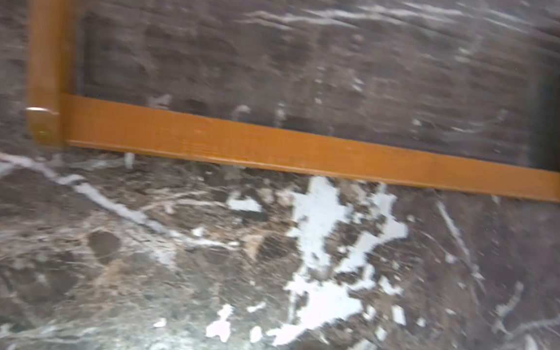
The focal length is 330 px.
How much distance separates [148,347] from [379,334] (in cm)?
15.9

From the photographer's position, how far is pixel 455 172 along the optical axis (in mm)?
236

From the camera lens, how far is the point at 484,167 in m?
0.249

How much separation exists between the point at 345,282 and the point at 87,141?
0.175m

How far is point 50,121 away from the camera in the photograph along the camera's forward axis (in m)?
0.122

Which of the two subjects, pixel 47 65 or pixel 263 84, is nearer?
pixel 47 65

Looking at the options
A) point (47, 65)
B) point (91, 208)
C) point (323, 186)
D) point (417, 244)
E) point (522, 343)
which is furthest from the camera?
point (522, 343)

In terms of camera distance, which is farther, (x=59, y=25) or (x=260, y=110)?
(x=260, y=110)

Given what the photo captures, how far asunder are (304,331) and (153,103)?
0.524 ft

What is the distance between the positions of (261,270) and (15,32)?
17.2 centimetres

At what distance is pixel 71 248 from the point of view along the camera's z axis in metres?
0.152

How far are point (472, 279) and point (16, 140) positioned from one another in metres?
0.319

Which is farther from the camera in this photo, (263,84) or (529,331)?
(529,331)

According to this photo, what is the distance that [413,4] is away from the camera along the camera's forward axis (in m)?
0.249

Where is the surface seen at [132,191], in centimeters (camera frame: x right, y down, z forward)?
(-8.0, 0.9, 16.6)

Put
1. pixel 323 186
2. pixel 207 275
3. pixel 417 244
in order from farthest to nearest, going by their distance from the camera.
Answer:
1. pixel 417 244
2. pixel 323 186
3. pixel 207 275

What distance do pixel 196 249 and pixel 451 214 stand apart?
0.194 m

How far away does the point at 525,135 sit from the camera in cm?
29.7

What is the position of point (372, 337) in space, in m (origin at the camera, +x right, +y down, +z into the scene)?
(0.063, 0.107, 0.232)

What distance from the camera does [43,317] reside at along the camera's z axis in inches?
5.68

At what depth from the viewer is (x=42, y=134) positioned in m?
0.124

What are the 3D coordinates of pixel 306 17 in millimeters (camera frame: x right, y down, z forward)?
(13, -87, 213)

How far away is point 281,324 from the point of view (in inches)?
7.96
